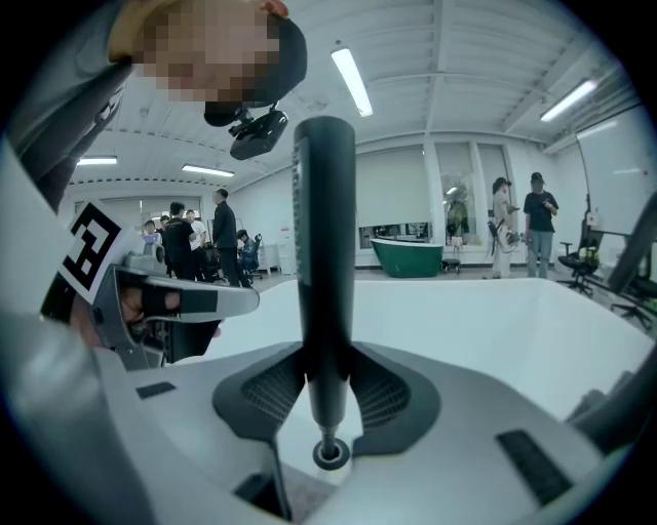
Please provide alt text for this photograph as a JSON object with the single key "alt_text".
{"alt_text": "Fisheye view from a gripper holding a dark upright cylindrical object, with several people standing in a bright room behind it."}
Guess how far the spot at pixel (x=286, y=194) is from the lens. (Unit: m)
3.53 m
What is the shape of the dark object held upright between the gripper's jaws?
Long and roughly cylindrical.
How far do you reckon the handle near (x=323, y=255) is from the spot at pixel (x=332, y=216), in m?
0.02 m
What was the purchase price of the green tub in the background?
The price of the green tub cannot be determined from the photograph.
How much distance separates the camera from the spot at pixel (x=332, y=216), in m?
0.07 m
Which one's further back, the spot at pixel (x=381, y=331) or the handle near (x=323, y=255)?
the spot at pixel (x=381, y=331)
